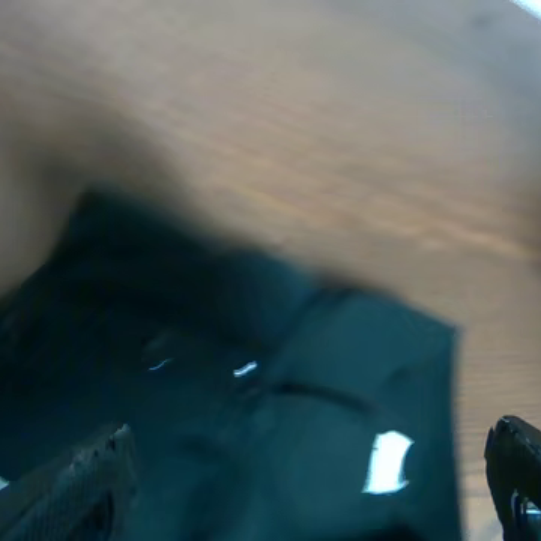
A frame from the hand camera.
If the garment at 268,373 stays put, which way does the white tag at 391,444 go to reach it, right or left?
left
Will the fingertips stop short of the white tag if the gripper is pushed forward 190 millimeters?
no
